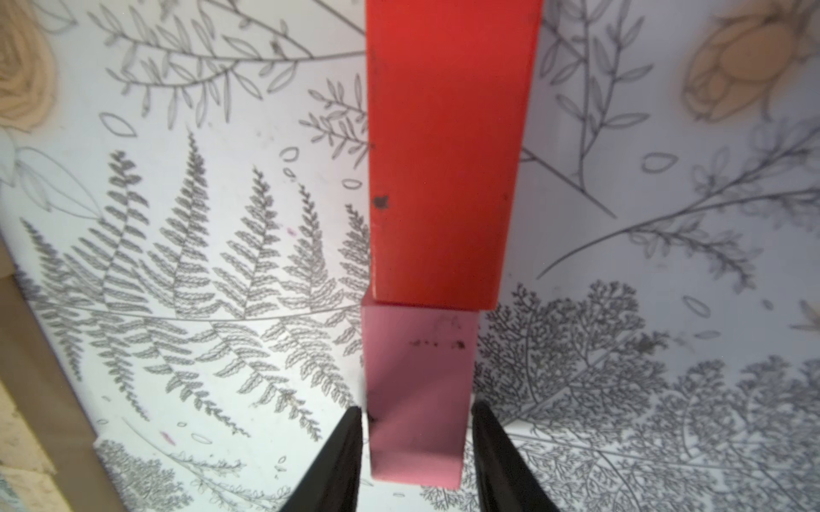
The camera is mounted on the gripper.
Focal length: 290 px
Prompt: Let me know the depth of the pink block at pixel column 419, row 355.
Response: Somewhere near 7.4 cm.

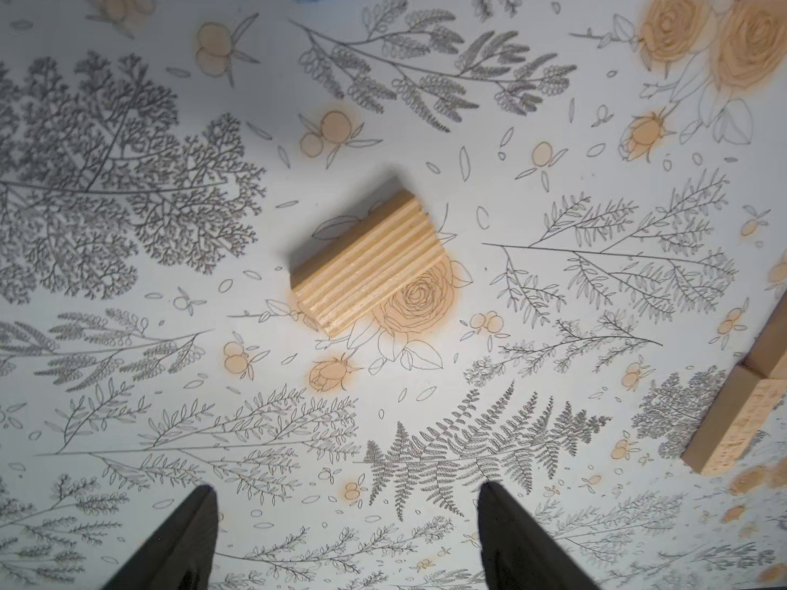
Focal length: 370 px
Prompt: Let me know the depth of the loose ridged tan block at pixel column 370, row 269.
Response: Somewhere near 14.8 cm.

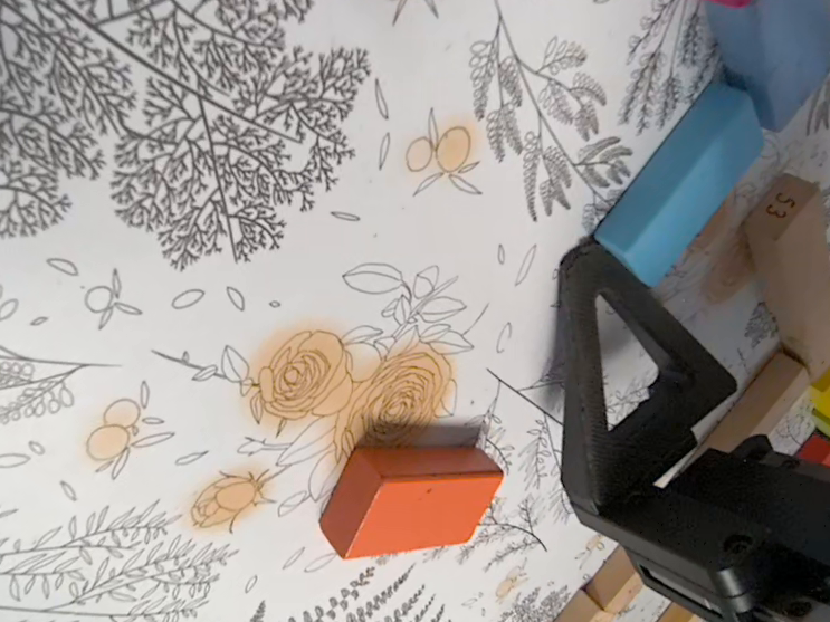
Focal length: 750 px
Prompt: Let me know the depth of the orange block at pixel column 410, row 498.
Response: Somewhere near 22.9 cm.

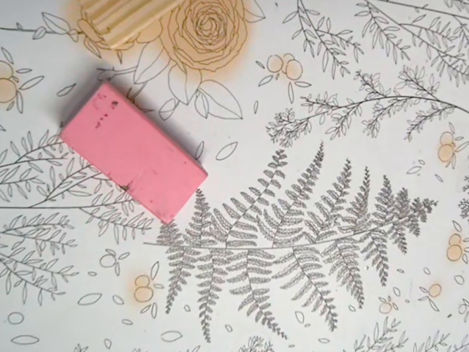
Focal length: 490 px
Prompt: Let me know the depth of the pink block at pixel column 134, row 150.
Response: Somewhere near 21.2 cm.

